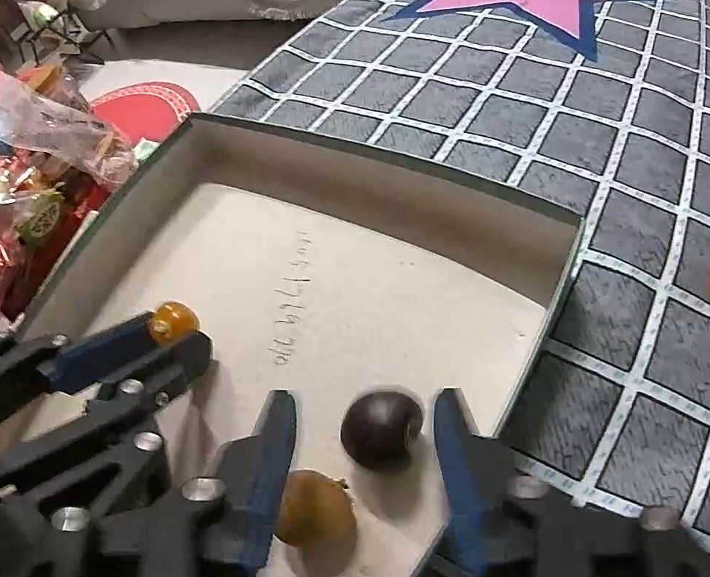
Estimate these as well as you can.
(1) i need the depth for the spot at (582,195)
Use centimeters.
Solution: I'd say 17.8 cm.
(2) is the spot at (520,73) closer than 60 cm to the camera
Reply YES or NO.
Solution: YES
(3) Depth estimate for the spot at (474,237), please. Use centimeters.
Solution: Around 17.0 cm.
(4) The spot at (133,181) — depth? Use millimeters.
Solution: It's roughly 215 mm from the lens.
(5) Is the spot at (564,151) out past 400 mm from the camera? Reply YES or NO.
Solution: NO
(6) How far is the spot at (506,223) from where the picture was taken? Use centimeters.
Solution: It's about 15.7 cm away.
